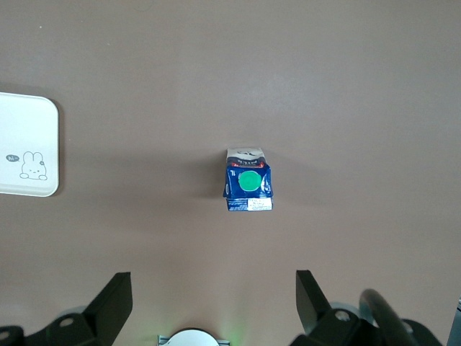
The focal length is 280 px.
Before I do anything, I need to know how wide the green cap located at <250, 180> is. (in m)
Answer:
Around 0.037 metres, I'd say.
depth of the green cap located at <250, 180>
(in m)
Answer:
I'd estimate 0.463 metres.
